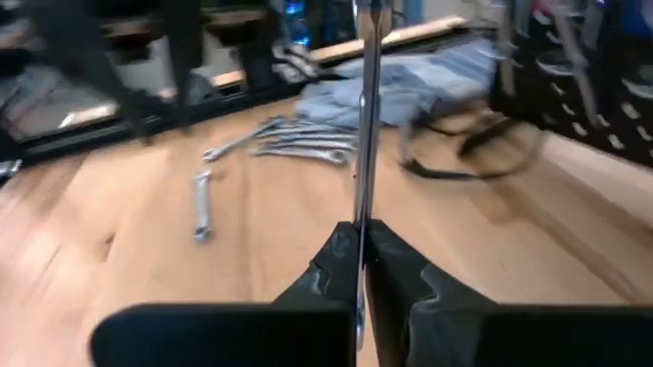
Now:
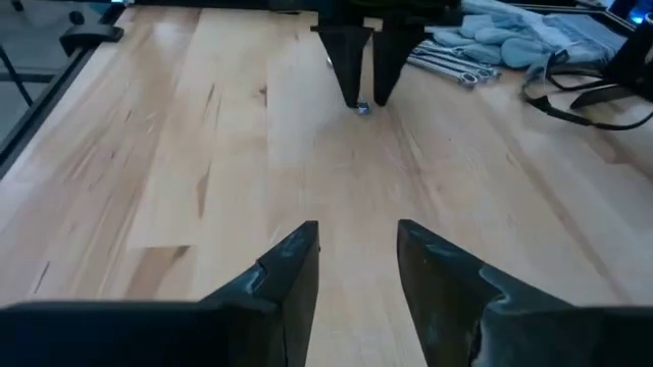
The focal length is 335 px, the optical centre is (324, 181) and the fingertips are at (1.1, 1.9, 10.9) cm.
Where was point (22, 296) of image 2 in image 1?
out of view
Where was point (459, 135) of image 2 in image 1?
[315, 236]
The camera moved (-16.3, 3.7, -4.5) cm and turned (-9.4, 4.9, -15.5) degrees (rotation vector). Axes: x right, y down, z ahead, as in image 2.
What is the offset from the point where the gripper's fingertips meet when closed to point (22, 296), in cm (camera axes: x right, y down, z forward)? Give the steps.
Same point in image 1: out of view, so can't triangulate
Estimated depth ~ 17.9 cm
Right of the camera ~ -16.3 cm
Down from the camera ~ 6.2 cm
From the fingertips = (right, down, depth) - fingertips = (-16.3, 6.2, 17.9) - (1.1, 1.9, 10.9) = (-17.4, 4.3, 7.0) cm
If I closed now, would that point be between the fingertips? no
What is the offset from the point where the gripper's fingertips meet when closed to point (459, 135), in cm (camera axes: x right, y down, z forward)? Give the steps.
Same point in image 1: (315, 236)
Lens distortion: small
Corrected for the turn = (315, 236) rotated by (9.4, -4.9, 15.5) degrees = (280, 173)
Shift in x = 280 - 459 = -179 px
Pixels from centre = 280 - 324 = -44 px
Depth = (focal length * move right - pixels from centre * move ahead) / shift = (335 * (-16.3) - (-44) * (-4.5)) / (-179) = (-5460.5 - 198) / (-179) = -5658.5 / (-179) = 31.6 cm
Right of the camera = (x - centre x) * depth / focal length = (459 - 324) * 31.6 / 335 = 12.7 cm
Down from the camera = (y - centre y) * depth / focal length = (135 - 181) * 31.6 / 335 = -4.3 cm
From the fingertips = (right, down, depth) - fingertips = (12.7, -4.3, 31.6) - (1.1, 1.9, 10.9) = (11.6, -6.2, 20.7) cm
If I closed now, would that point be between the fingertips? no
